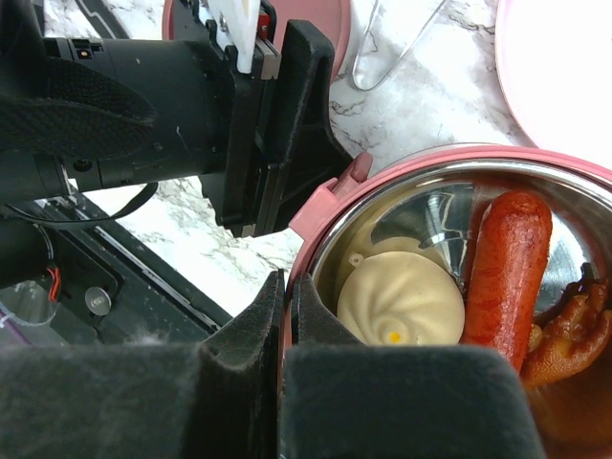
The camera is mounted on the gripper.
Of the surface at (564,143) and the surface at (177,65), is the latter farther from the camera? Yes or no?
no
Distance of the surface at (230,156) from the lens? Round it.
about 0.15 m
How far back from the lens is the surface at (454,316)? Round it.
about 0.17 m
